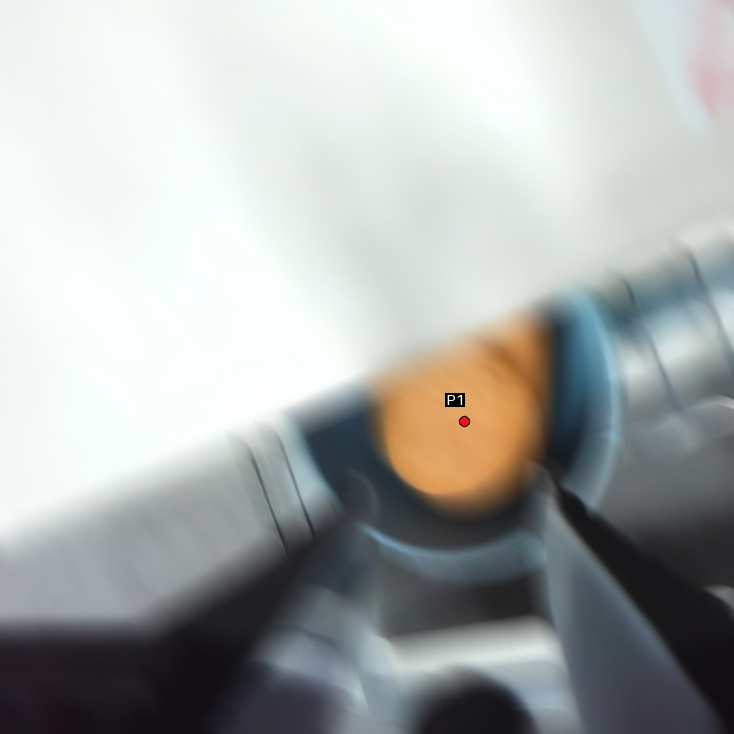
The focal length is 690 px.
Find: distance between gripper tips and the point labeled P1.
8.6 cm
